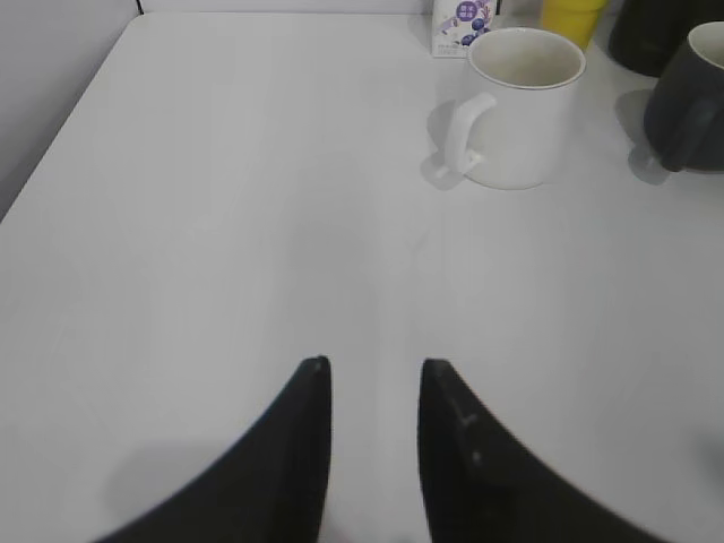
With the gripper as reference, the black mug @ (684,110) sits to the right.
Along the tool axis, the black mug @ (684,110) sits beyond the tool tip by 0.311 m.
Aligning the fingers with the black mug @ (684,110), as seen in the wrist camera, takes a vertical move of 0.027 m up.
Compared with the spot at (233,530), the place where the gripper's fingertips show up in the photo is higher.
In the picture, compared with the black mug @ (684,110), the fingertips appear lower.
